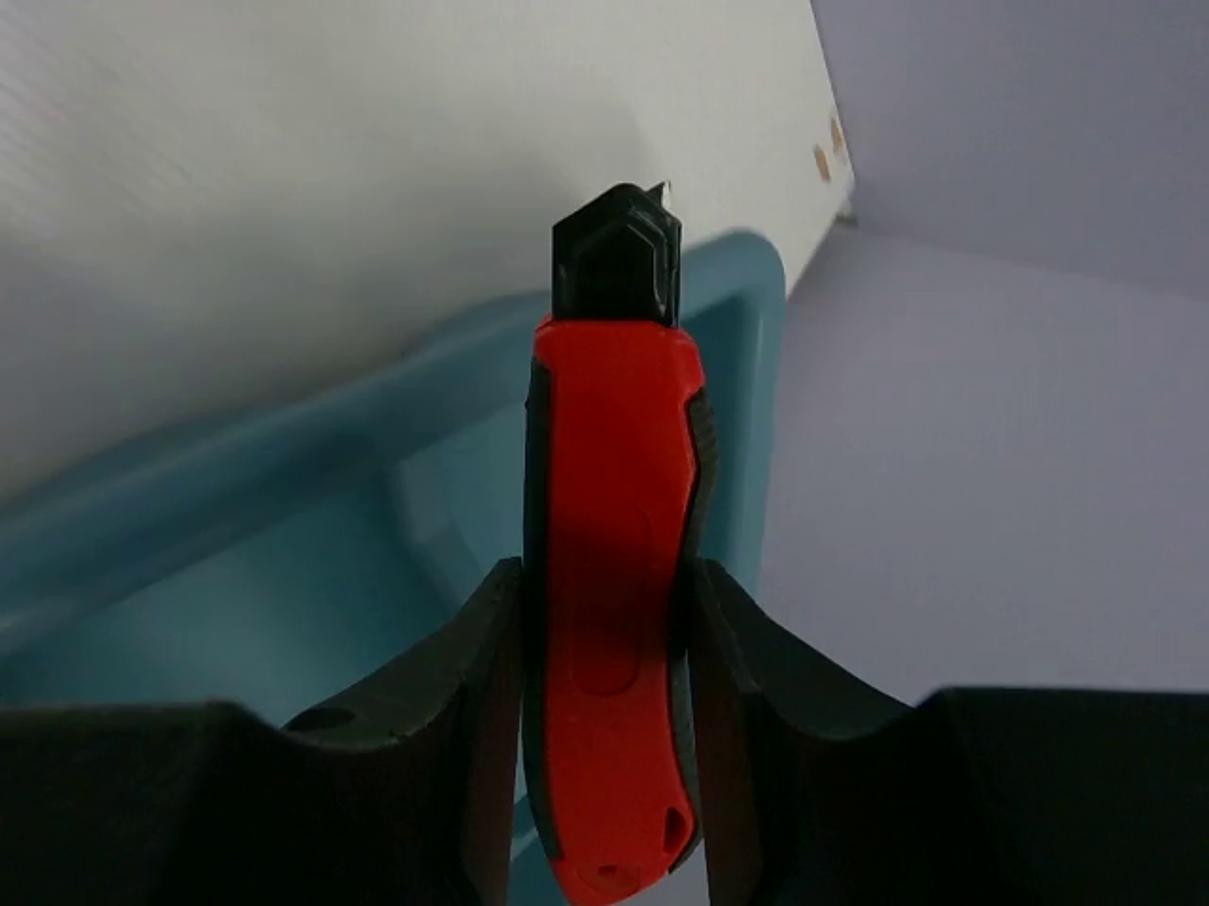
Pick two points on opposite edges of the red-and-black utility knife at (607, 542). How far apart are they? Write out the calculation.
Physical size ≈ 2.9 cm
Endpoints: (526, 541), (696, 544)
Apparent size = sqrt((696 - 526)^2 + (544 - 541)^2) = 170 px
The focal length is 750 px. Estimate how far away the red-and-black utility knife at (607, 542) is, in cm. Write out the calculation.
Depth = focal length * physical size / apparent size = 750 * 2.9 / 170 = 12.8 cm
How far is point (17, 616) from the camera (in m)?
0.120
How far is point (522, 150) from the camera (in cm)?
27.7
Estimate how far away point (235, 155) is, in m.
0.203
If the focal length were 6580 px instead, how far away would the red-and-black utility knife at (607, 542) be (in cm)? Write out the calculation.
Depth = focal length * physical size / apparent size = 6580 * 2.9 / 170 = 112.2 cm
